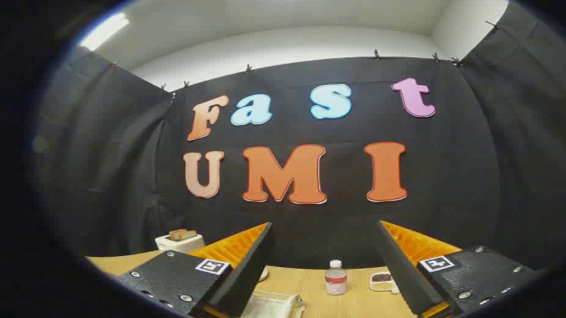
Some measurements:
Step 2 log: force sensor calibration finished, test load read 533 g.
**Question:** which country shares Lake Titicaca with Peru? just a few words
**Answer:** Bolivia

**Question:** Could you tell me how far apart pixel x=295, y=209 and pixel x=436, y=137 really are? Round it.
**Answer:** It's about 26 inches.

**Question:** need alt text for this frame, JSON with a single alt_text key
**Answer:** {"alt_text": "Fisheye view past two gripper fingers toward a table, with colorful cut-out letters on a dark curtain behind it"}

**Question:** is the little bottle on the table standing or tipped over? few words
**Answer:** standing upright

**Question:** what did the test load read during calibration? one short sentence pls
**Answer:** The test load read 533 g.

**Question:** distance camera the small bottle at x=335, y=278
Round it.
**Answer:** Close to 21 inches.

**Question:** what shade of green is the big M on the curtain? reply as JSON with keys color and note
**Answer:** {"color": "orange", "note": "The M isn't green, it's orange."}

